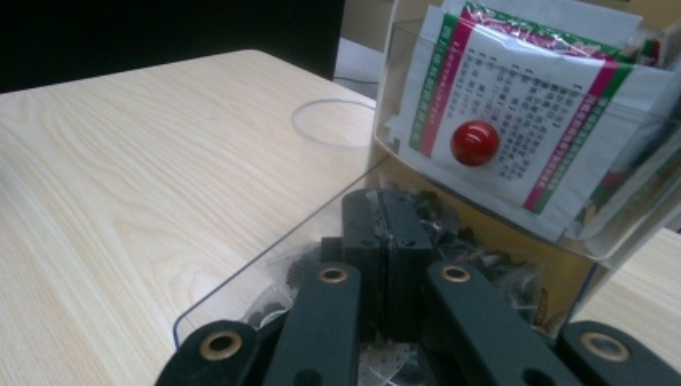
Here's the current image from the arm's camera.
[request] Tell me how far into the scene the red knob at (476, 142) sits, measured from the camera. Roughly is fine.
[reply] Approximately 0.13 m.
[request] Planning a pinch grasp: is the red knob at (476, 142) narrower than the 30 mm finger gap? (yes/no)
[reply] Yes
